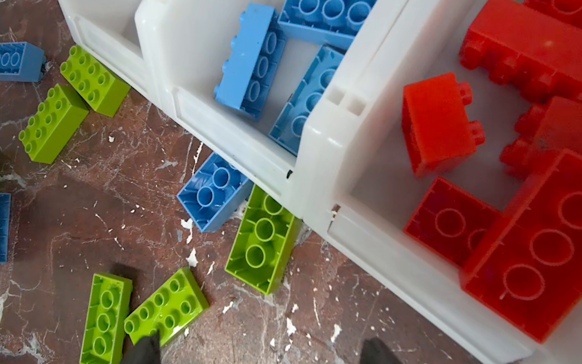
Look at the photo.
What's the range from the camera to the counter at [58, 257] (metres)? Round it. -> 0.29 metres
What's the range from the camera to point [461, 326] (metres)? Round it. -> 0.16 metres
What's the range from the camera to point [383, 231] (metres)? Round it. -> 0.17 metres
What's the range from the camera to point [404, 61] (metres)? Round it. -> 0.14 metres
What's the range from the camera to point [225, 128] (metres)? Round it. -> 0.20 metres
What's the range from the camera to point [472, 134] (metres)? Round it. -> 0.14 metres
